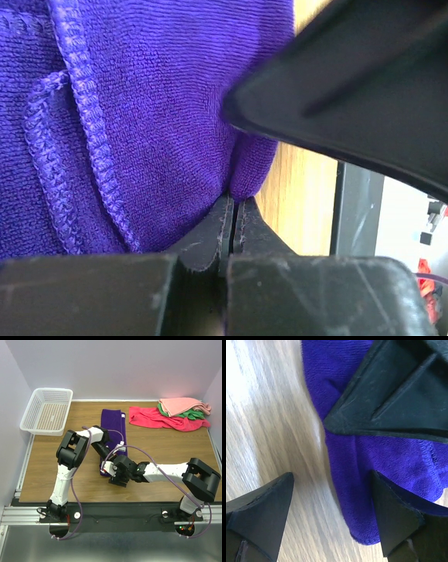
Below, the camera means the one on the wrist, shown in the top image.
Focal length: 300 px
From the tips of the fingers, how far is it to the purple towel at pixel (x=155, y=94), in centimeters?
The straight-line distance between the gripper tips and the purple towel at pixel (x=155, y=94) is 7.0 centimeters.
